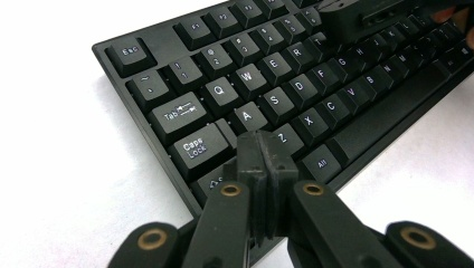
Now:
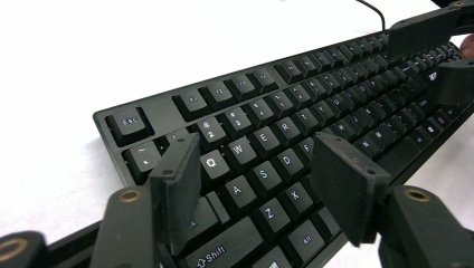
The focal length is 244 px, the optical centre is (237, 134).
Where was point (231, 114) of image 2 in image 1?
[237, 40]
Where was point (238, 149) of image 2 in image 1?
[247, 75]
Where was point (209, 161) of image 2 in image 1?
[216, 88]
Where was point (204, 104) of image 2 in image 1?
[207, 31]
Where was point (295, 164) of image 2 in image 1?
[308, 90]
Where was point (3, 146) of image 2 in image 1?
[11, 86]
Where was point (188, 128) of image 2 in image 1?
[192, 57]
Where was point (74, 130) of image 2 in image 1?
[77, 68]
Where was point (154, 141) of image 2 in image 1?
[158, 70]
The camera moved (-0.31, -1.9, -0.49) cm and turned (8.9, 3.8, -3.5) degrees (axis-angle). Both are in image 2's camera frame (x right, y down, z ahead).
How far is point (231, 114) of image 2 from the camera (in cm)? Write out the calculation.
Same point in image 1: (237, 40)
Lens distortion: small
With the camera's turn undone = (237, 40) rotated by (-8.9, -3.8, 3.5) degrees = (226, 81)
Disparity in y = 81 - 114 = -33 px
Pixels from centre = 81 - 134 = -53 px
Depth = (focal length * move down - pixels from centre * move ahead) / disparity = (244 * (-1.9) - (-53) * (-0.49)) / (-33) = (-463.6 - 25.97) / (-33) = -489.57 / (-33) = 14.8 cm
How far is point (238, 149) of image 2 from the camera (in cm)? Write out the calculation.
Same point in image 1: (247, 75)
Lens distortion: small
With the camera's turn undone = (247, 75) rotated by (-8.9, -3.8, 3.5) degrees = (233, 114)
Disparity in y = 114 - 149 = -35 px
Pixels from centre = 114 - 134 = -20 px
Depth = (focal length * move down - pixels from centre * move ahead) / disparity = (244 * (-1.9) - (-20) * (-0.49)) / (-35) = (-463.6 - 9.8) / (-35) = -473.4 / (-35) = 13.5 cm
